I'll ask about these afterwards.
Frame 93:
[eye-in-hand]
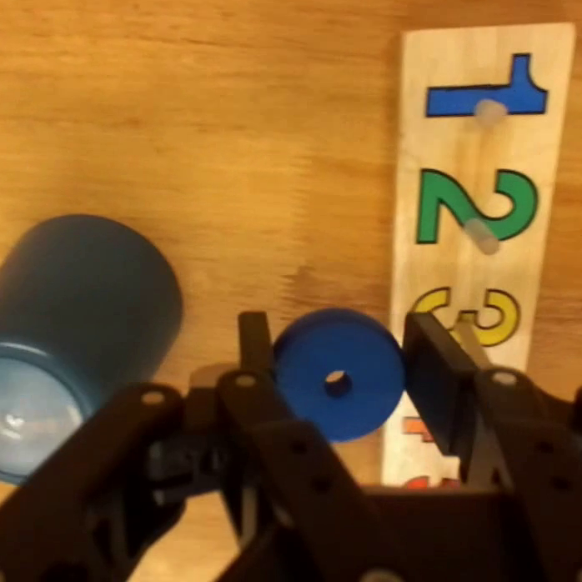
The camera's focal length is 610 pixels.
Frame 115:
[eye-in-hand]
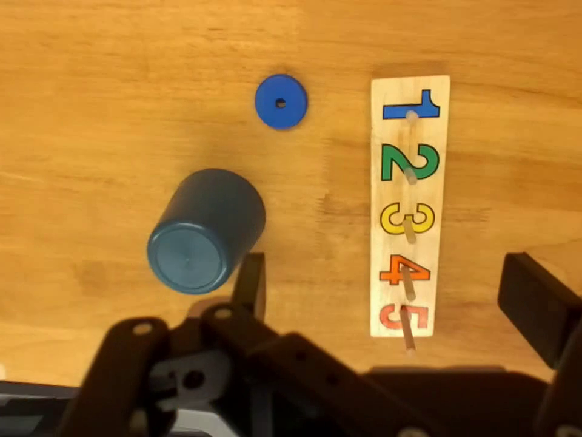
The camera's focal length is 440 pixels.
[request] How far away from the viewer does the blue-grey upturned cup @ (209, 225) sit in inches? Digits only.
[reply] 11.1
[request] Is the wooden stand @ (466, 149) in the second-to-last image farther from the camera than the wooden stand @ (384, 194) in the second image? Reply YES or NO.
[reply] NO.
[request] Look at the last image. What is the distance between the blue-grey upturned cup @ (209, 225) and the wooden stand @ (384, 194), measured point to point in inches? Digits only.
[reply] 5.5
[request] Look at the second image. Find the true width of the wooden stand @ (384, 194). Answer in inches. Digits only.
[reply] 2.2
